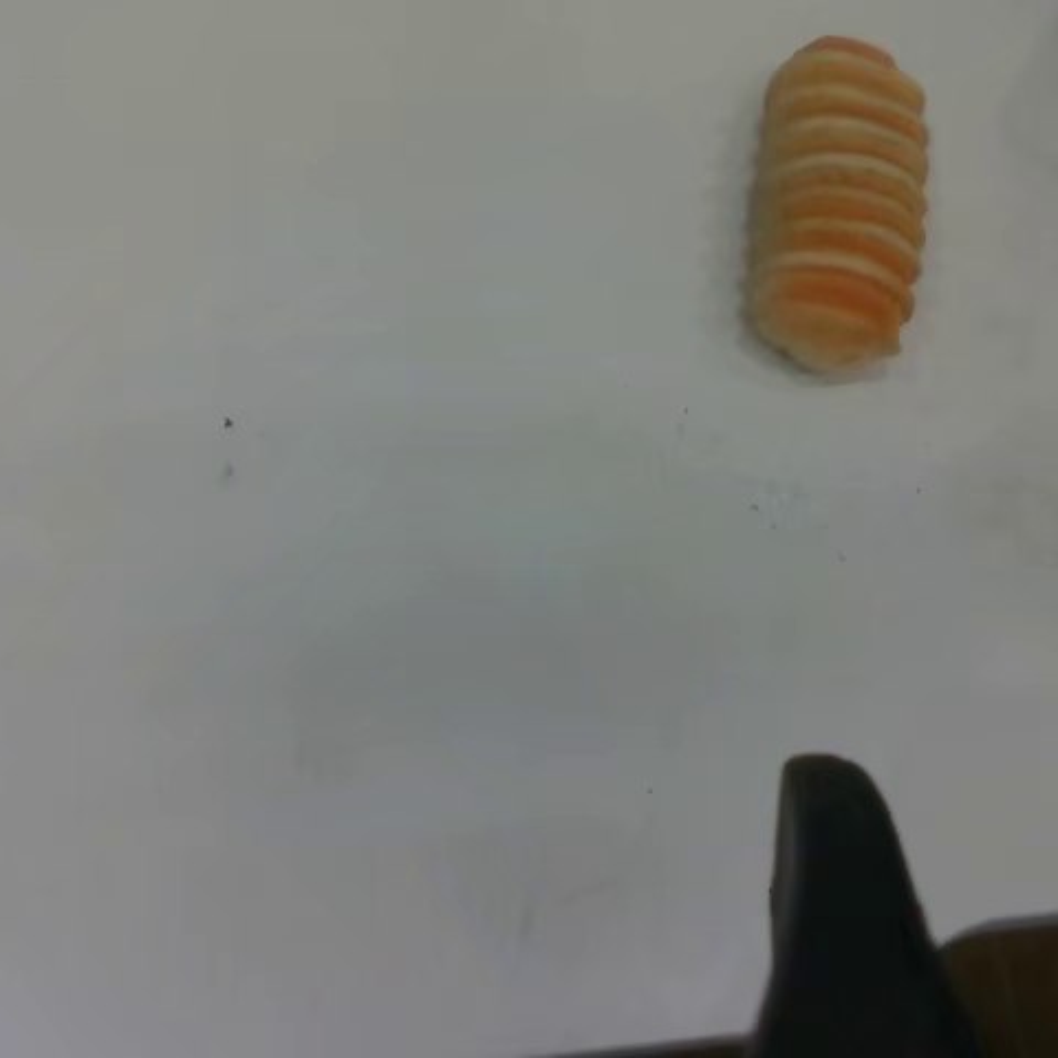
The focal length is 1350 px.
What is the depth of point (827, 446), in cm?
50.0
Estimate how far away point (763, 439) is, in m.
0.501
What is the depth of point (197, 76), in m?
0.572
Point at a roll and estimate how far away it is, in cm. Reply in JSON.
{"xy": [838, 203], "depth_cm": 49.4}
